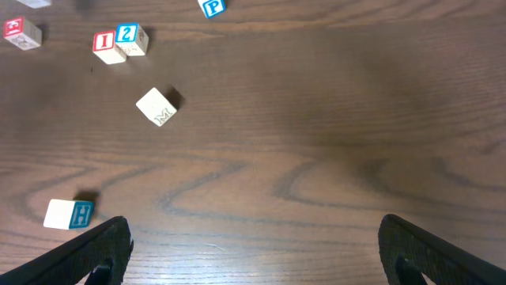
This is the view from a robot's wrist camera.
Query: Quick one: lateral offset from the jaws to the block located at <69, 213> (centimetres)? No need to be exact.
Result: From here, 20 cm to the left.
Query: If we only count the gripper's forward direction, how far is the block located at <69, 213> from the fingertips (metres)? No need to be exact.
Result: 0.15 m or so.
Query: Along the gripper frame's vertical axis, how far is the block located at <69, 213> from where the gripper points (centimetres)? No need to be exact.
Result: The gripper should go 12 cm down.
